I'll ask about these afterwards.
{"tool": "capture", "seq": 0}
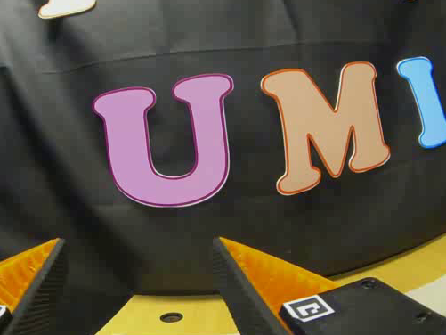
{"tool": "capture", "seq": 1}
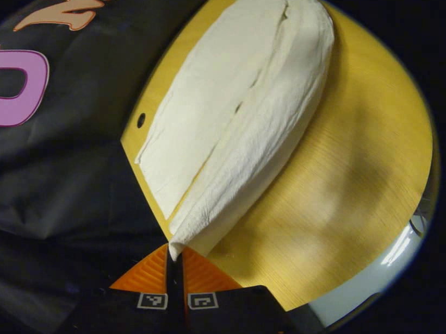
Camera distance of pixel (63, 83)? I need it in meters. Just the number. 0.293
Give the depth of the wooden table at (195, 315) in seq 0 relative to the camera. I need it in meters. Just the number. 0.626
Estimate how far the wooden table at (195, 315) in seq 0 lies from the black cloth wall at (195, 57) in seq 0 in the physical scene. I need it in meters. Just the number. 0.724
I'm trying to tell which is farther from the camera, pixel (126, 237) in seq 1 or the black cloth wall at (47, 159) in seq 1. pixel (126, 237) in seq 1
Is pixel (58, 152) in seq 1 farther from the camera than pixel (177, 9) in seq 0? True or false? false
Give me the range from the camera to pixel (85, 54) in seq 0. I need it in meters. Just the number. 0.612
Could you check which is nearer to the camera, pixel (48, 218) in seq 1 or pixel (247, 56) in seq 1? pixel (247, 56) in seq 1
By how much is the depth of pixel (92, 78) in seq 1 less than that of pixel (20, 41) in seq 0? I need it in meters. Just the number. 0.201
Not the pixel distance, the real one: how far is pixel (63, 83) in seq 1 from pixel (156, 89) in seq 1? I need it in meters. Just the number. 0.307
